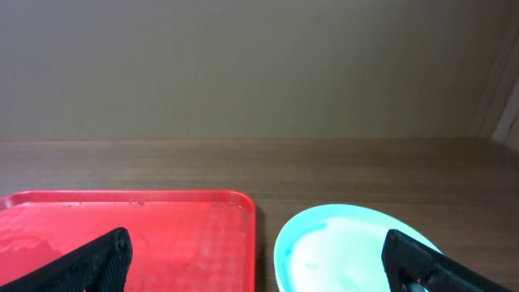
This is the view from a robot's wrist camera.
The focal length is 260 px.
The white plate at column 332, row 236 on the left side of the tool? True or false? False.
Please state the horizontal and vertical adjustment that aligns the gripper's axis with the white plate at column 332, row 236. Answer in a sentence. It's 9.3 cm right and 16.8 cm down in the gripper's frame.
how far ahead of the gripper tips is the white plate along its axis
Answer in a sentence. It's 17.9 cm.
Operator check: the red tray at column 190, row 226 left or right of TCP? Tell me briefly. Left!
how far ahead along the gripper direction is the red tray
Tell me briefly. Around 21.3 cm forward.
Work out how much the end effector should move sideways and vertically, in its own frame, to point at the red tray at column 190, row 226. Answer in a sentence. Aligning the claw with the red tray at column 190, row 226 in the tool frame takes 9.5 cm left and 18.4 cm down.
